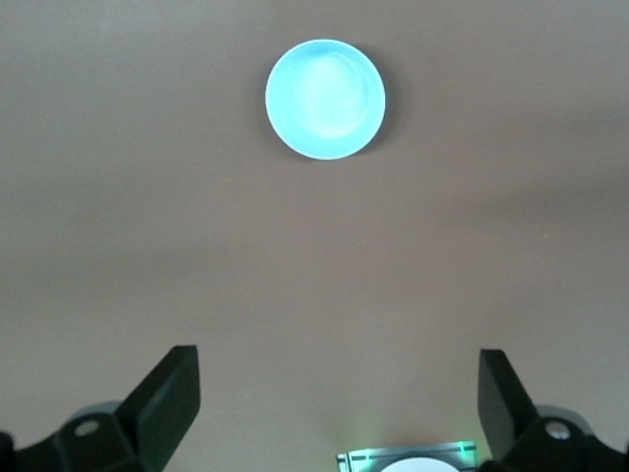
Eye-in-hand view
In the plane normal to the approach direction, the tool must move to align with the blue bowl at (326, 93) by 3.8 cm to the left and 11.7 cm up.
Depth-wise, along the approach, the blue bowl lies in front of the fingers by 37.0 cm.
